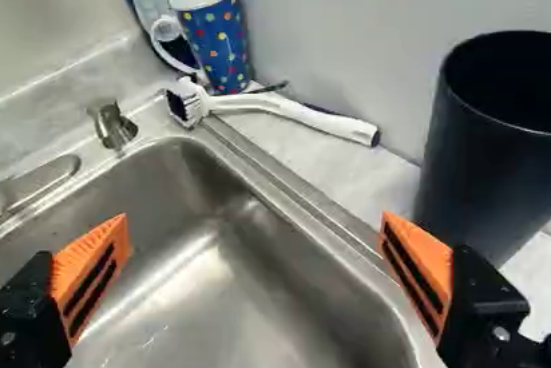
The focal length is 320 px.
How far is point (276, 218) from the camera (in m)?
0.34
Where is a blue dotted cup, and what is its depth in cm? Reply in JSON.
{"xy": [207, 8], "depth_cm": 38.0}
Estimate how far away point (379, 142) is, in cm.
36.3
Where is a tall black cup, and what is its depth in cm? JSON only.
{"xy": [535, 109], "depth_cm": 19.6}
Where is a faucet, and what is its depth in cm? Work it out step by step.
Position in the image: (115, 130)
Edges: (94, 103), (126, 144)
Apparent span = sqrt((126 - 94)^2 + (144 - 103)^2) = 52 px
True span ≈ 6.9 cm
Depth = focal length * true span / apparent span = 320 * 6.9 / 52 = 42.5 cm
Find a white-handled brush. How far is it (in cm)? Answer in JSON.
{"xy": [190, 103], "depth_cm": 42.3}
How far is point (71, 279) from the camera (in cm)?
12.6
